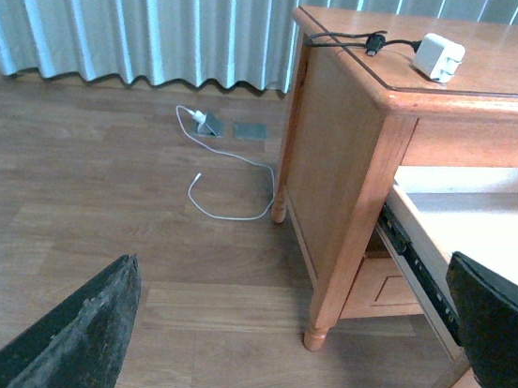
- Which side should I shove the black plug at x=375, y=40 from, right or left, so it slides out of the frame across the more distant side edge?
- Right
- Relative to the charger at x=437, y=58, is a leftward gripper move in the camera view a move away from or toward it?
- Away from
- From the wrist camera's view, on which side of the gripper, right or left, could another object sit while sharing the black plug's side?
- Right
